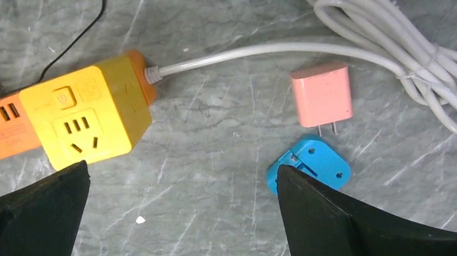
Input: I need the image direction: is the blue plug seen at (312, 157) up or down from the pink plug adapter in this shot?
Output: down
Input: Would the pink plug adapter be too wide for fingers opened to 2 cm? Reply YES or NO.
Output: YES
